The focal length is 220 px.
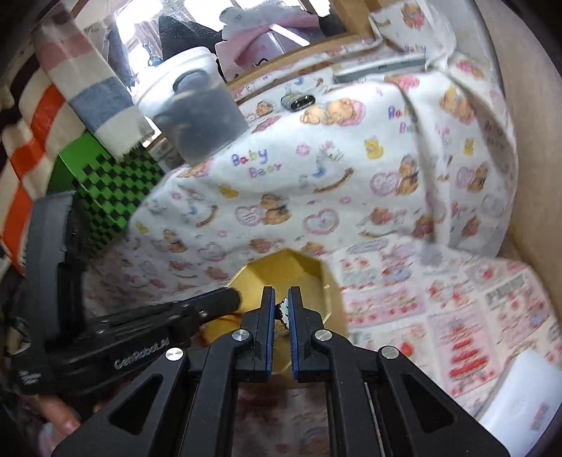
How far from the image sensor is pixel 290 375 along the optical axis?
0.115 meters

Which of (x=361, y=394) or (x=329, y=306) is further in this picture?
(x=329, y=306)

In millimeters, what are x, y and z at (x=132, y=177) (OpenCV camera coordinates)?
(-201, -80, 233)

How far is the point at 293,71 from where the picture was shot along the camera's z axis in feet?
0.657

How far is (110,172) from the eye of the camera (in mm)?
199

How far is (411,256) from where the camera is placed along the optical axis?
0.594ft

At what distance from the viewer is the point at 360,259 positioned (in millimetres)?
207

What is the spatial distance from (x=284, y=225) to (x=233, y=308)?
9.7 cm

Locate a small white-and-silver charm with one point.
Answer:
(283, 309)

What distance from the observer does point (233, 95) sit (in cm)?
22.8

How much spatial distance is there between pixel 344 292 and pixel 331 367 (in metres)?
0.134

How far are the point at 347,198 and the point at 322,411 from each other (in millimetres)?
178

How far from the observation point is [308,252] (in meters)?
0.240

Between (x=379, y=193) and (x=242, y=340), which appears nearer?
(x=242, y=340)

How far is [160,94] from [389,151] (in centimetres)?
20.5

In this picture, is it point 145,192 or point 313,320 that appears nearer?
point 313,320

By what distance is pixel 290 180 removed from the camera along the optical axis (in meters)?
0.176

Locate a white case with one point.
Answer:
(520, 397)

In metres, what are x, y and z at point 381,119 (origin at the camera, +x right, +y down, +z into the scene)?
(0.077, -0.090, 0.135)
